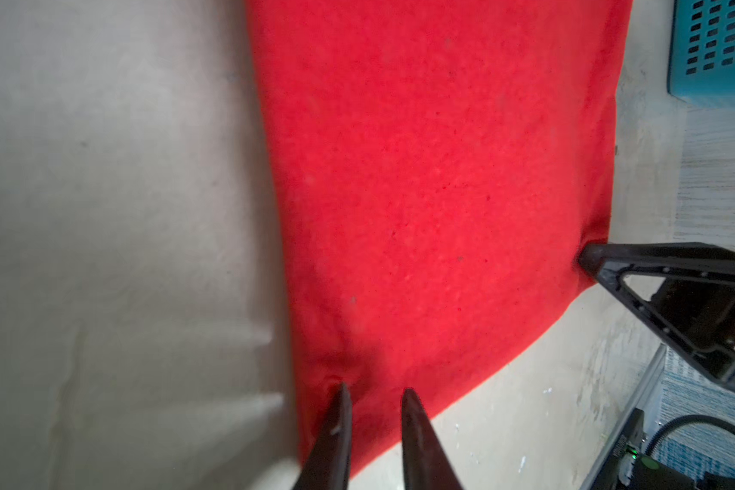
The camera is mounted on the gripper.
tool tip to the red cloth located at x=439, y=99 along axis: 4.7 cm.
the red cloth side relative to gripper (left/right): Right.
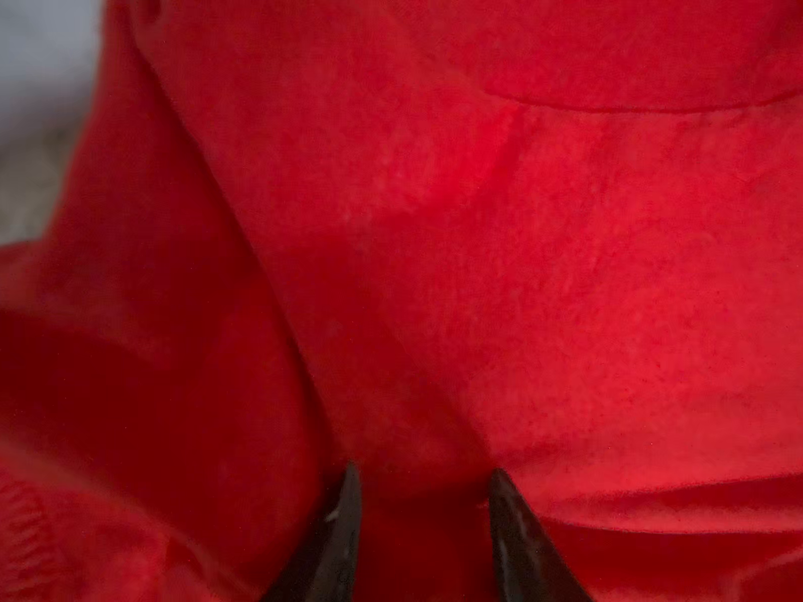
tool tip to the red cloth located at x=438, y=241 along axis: 2.2 cm.
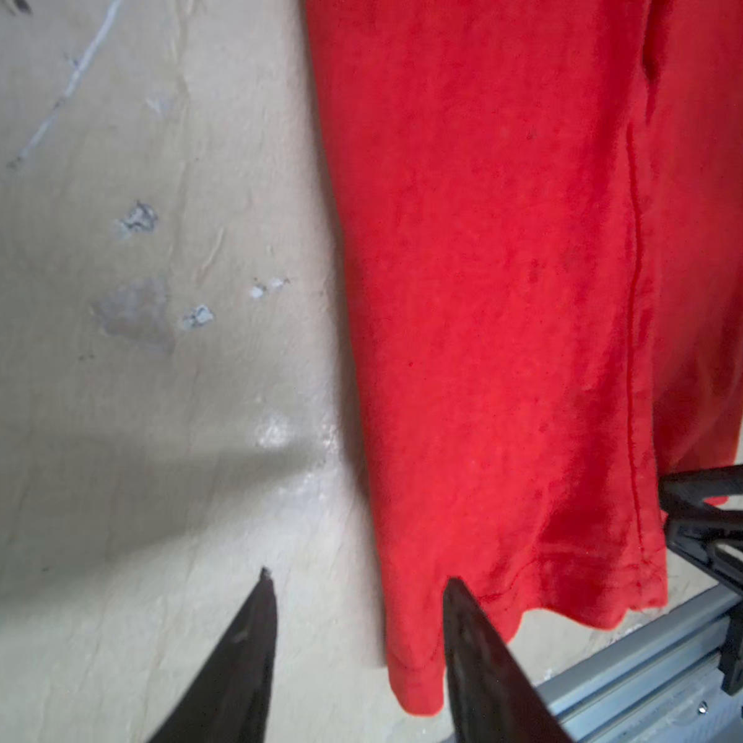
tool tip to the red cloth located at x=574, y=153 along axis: 8.2 cm.
